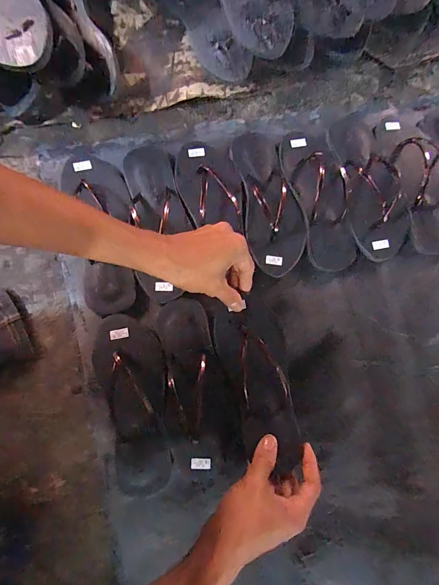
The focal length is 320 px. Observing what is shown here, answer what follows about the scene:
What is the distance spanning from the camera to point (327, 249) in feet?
1.581

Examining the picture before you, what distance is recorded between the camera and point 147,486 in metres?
0.408

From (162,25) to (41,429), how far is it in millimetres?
641

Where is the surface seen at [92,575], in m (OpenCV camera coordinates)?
(-0.153, 0.342, 0.392)

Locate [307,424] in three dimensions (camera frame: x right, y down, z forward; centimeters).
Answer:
(11.3, 16.9, 41.7)

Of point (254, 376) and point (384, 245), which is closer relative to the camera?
point (254, 376)

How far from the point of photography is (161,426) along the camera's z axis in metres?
0.422

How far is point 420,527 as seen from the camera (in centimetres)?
40.6

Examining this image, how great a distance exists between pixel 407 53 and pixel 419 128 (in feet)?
0.490

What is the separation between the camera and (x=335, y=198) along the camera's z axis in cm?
48.7

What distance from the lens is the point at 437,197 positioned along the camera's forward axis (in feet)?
1.641

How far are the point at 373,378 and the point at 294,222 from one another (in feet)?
0.819

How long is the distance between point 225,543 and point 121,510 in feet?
0.552

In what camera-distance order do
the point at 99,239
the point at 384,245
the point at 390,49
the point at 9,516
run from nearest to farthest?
1. the point at 99,239
2. the point at 9,516
3. the point at 384,245
4. the point at 390,49

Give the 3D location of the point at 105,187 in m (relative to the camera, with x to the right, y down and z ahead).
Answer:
(-0.168, -0.155, 0.478)

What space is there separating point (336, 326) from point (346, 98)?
385mm

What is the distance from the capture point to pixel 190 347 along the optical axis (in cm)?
44.4

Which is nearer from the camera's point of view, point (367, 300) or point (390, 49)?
point (367, 300)

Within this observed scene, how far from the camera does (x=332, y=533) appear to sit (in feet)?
1.346

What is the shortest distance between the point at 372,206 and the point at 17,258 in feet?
1.722

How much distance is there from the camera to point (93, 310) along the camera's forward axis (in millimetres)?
448

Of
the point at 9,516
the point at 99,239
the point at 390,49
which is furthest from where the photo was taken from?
the point at 390,49
